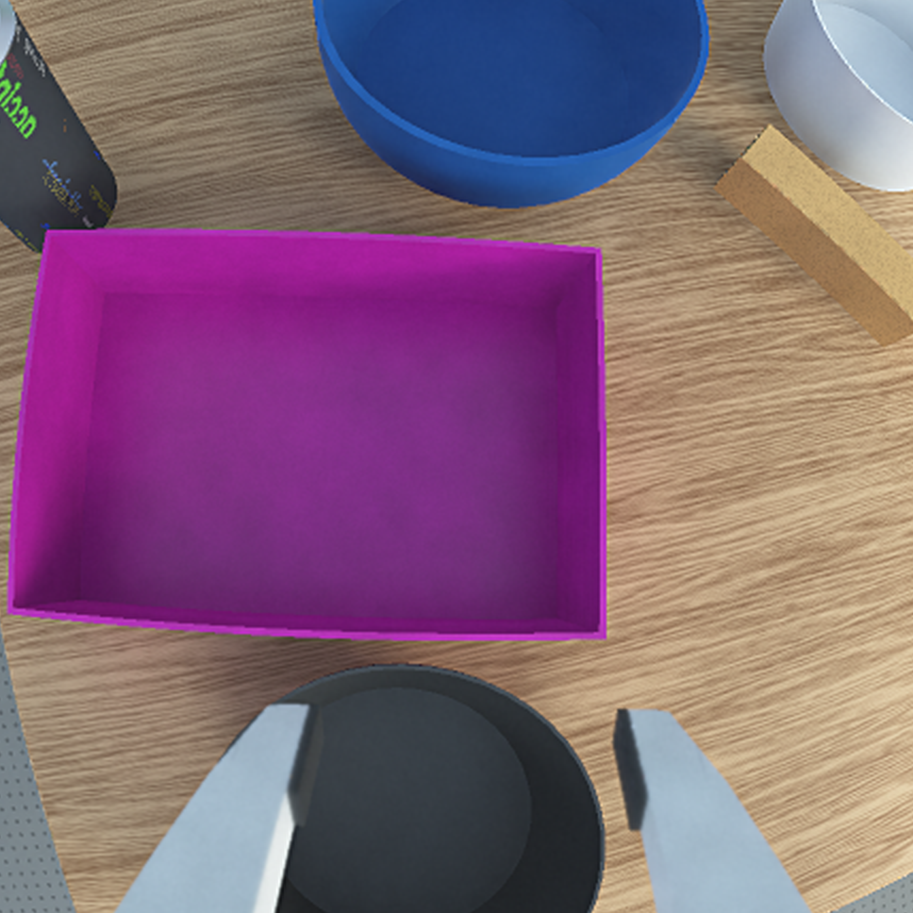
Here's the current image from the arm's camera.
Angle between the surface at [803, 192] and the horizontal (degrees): 1 deg
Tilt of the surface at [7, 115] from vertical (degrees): 0 deg
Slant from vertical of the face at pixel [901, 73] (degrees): 90 deg
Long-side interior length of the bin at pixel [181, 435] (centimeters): 19.9 centimeters
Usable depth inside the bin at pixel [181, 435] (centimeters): 6.6 centimeters
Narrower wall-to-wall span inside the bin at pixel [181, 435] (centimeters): 13.2 centimeters
